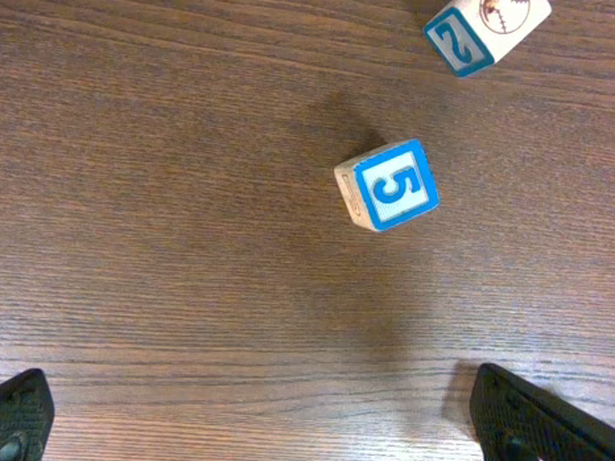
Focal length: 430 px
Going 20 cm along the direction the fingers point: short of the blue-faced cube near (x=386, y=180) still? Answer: nope
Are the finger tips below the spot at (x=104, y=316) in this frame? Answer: yep
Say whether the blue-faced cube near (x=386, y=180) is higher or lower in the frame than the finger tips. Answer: higher
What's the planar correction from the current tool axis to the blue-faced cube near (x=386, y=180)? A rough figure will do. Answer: right by 5 cm and up by 2 cm
